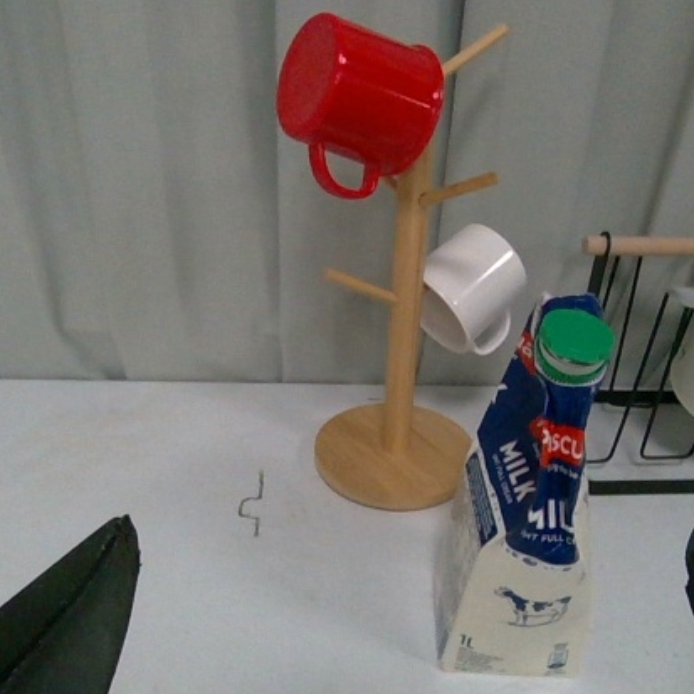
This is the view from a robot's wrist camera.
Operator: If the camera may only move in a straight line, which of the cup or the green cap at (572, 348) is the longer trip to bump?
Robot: the cup
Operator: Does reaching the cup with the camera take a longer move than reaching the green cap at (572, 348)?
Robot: yes
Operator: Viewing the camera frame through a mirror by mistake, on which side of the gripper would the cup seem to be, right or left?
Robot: left
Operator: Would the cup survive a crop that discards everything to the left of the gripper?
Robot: yes
